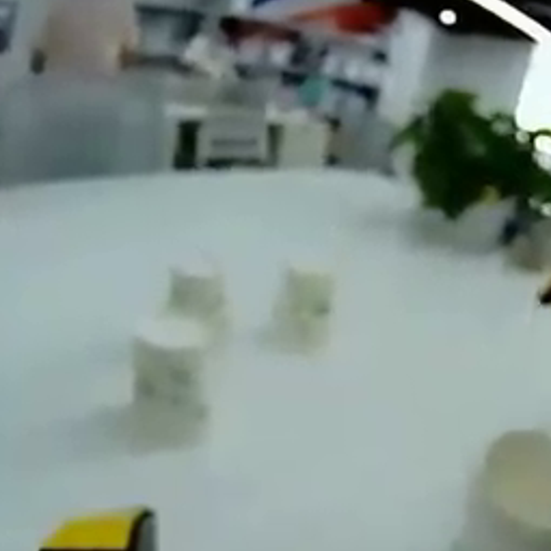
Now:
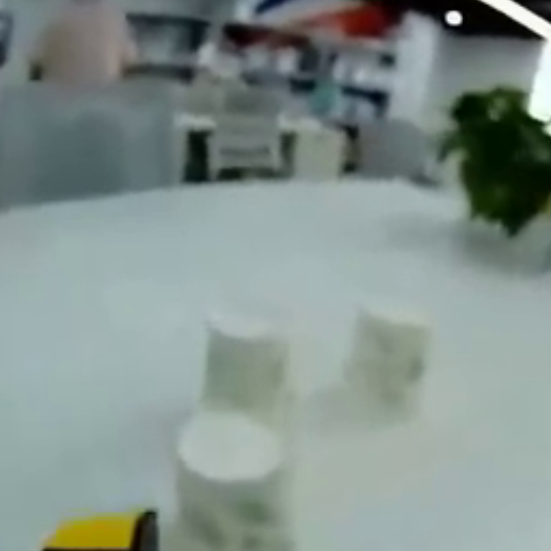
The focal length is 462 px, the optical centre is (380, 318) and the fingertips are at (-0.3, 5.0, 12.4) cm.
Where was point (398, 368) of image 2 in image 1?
[305, 306]
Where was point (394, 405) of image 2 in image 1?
[307, 339]
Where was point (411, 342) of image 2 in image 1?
[317, 287]
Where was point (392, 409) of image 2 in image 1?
[306, 343]
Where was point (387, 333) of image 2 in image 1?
[302, 281]
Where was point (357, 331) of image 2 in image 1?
[284, 282]
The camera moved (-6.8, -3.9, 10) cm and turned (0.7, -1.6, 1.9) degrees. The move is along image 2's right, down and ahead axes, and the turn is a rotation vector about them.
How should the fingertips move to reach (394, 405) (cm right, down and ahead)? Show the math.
In image 1: (307, 339)
Lens distortion: small
With the camera's turn undone = (307, 339) rotated by (-0.7, 1.6, -1.9) degrees = (321, 347)
Parallax in x = 321 - 394 = -73 px
Pixels from centre = 321 - 380 = -59 px
Depth = (focal length · move right - pixels from centre · move ahead) / parallax = (462 · (-6.8) - (-59) · 10) / (-73) = (-3141.6 - (-590)) / (-73) = -2551.6 / (-73) = 35.0 cm
Right of the camera = (x - centre x) · depth / focal length = (394 - 380) · 35.0 / 462 = 1.1 cm
Down from the camera = (y - centre y) · depth / focal length = (405 - 318) · 35.0 / 462 = 6.6 cm
Offset = (right, down, depth) - fingertips = (1.1, 6.6, 35.0) - (-0.3, 5.0, 12.4) = (1.4, 1.6, 22.6) cm
Would closing now pinch that exact spot? no
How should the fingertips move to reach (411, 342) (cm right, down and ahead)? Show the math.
In image 1: (317, 287)
Lens distortion: small
With the camera's turn undone = (317, 287) rotated by (-0.7, 1.6, -1.9) degrees = (329, 295)
Parallax in x = 329 - 411 = -82 px
Pixels from centre = 329 - 380 = -51 px
Depth = (focal length · move right - pixels from centre · move ahead) / parallax = (462 · (-6.8) - (-51) · 10) / (-82) = (-3141.6 - (-510)) / (-82) = -2631.6 / (-82) = 32.1 cm
Right of the camera = (x - centre x) · depth / focal length = (411 - 380) · 32.1 / 462 = 2.2 cm
Down from the camera = (y - centre y) · depth / focal length = (342 - 318) · 32.1 / 462 = 1.7 cm
Offset = (right, down, depth) - fingertips = (2.2, 1.7, 32.1) - (-0.3, 5.0, 12.4) = (2.5, -3.3, 19.7) cm
Would closing now pinch that exact spot? no
